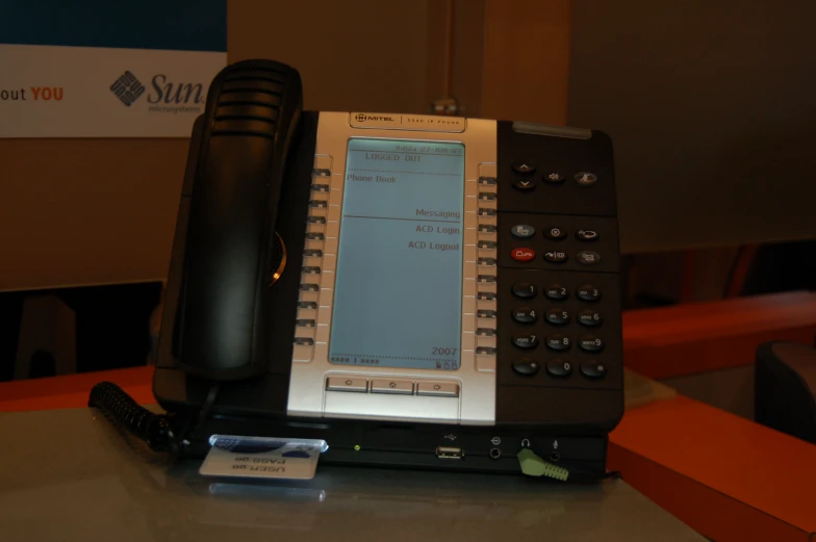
Input: Find the real distance, not the image one, between the lcd display screen near (400, 257) and the green connector cable near (540, 466).
(A) 12.7 cm (B) 19.9 cm (C) 31.2 cm (D) 8.1 cm
Output: A
Input: Find the real distance, not the image one, between the desk phone near (394, 285) and the black telephone handset near (235, 220).
(A) 5.5 cm (B) 13.9 cm (C) 3.5 cm (D) 8.8 cm
Output: D
Input: Find the real distance, not the image one, between the silver bezel near (328, 243) and the coiled phone cord near (132, 415).
(A) 13.4 cm (B) 29.0 cm
Output: A
Input: How wide does the desk phone near (394, 285) measure?
(A) 22.5 cm (B) 10.8 cm
Output: A
Input: Before I do anything, I need to know how wide the green connector cable near (540, 466) is. In cm, please.
Output: 0.9 cm
Input: Give me the width of the silver bezel near (328, 243), please.
(A) 6.5 cm (B) 3.0 cm (C) 9.5 cm (D) 4.4 cm
Output: C
